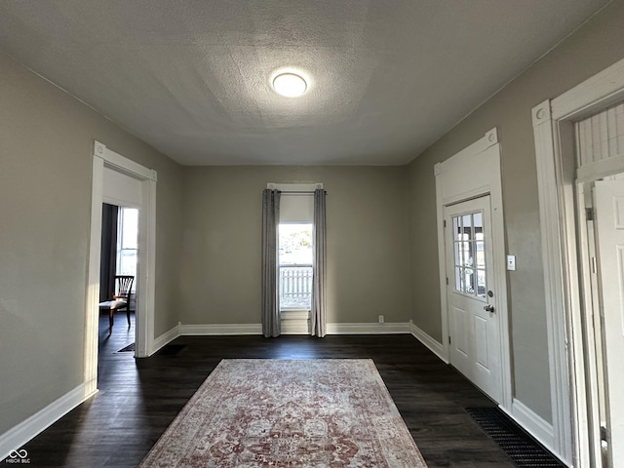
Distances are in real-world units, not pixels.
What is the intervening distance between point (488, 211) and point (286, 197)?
2914mm

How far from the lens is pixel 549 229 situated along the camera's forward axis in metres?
1.86

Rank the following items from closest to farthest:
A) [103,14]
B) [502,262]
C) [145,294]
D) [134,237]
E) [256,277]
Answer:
[103,14], [502,262], [145,294], [256,277], [134,237]

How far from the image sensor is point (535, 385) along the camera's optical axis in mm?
2033

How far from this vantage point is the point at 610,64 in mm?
1497

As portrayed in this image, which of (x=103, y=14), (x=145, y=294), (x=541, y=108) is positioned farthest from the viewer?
(x=145, y=294)

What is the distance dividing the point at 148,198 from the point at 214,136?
125 centimetres

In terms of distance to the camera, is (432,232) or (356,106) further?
(432,232)

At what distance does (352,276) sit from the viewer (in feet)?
14.8

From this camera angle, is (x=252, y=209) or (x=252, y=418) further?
(x=252, y=209)

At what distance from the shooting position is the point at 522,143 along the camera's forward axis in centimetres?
211

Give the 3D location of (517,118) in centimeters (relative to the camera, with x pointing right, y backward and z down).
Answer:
(163, -216, -92)

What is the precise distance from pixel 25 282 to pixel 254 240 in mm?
2760

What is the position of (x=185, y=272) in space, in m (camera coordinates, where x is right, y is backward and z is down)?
(-2.07, -4.46, 0.63)

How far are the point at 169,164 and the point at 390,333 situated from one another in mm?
4374

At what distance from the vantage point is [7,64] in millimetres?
1898

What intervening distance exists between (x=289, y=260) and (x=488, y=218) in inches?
118

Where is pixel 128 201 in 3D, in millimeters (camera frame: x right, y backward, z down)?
(-2251, -3334, -400)

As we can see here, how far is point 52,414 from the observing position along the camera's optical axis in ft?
7.20

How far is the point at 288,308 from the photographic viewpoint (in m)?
4.53

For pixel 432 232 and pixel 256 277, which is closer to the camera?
pixel 432 232

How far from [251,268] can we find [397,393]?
278 cm

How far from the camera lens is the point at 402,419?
2.20 meters
